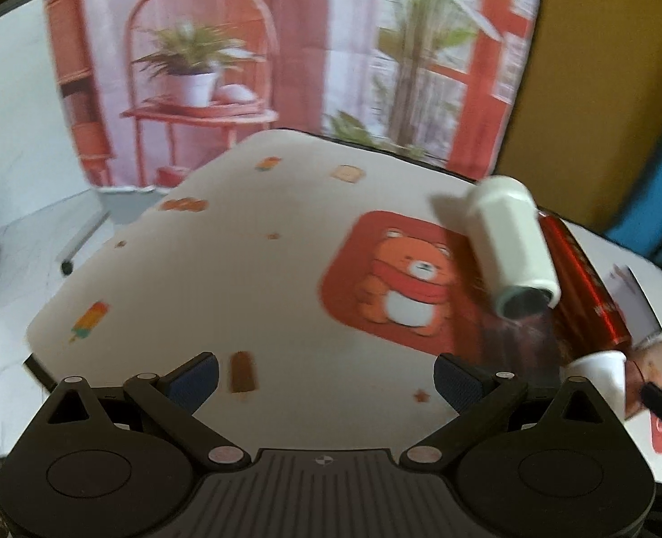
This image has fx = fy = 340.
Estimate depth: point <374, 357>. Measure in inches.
Around 10.4 inches.
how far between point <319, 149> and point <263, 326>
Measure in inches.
Around 13.1 inches.
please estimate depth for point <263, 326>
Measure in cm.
Around 27.6 centimetres.
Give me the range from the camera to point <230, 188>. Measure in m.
Around 0.415 metres.
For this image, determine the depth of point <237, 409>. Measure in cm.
Around 22.4 centimetres.
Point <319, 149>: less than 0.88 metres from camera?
Yes.
